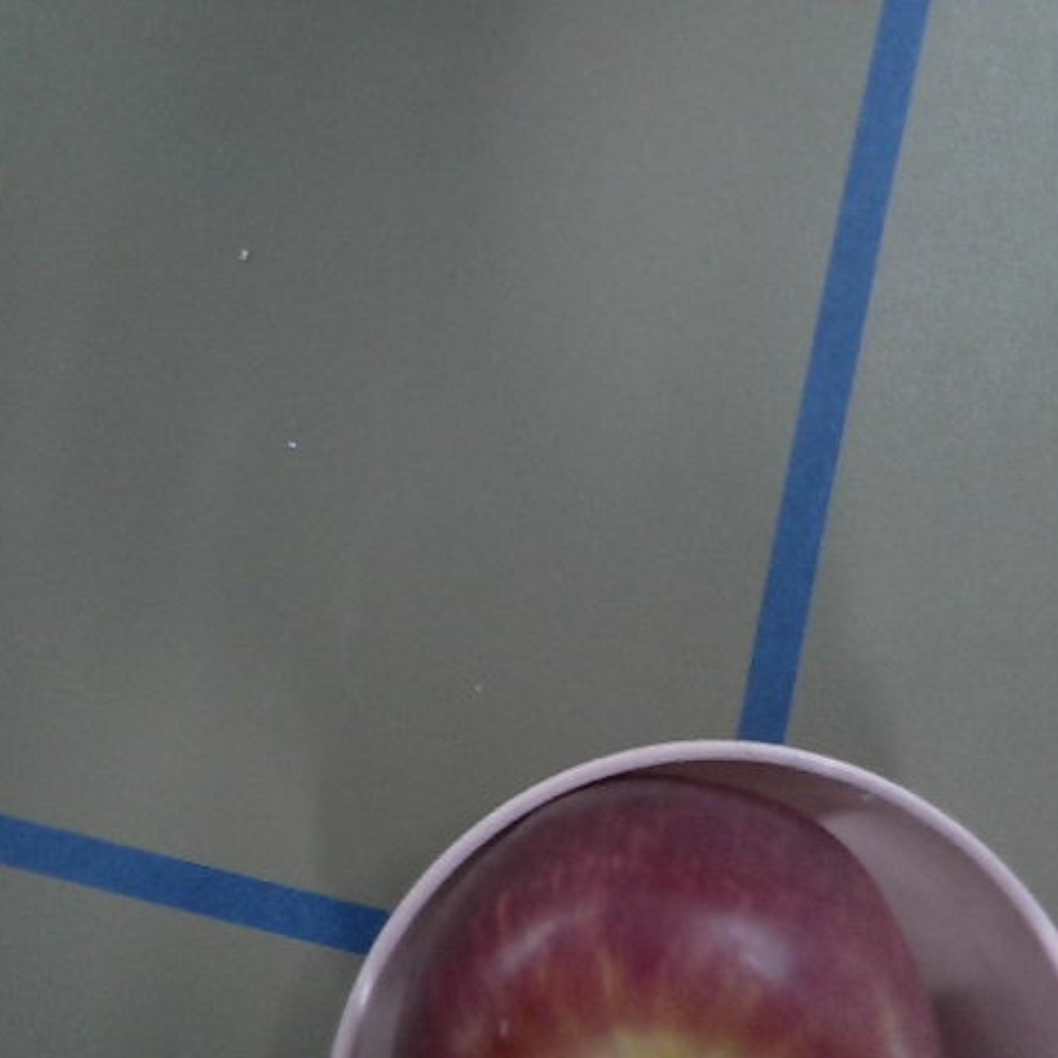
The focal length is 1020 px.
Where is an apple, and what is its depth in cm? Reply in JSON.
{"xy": [655, 915], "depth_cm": 14.8}
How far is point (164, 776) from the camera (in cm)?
22.2
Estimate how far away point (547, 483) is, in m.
0.23
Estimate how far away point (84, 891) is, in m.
0.22
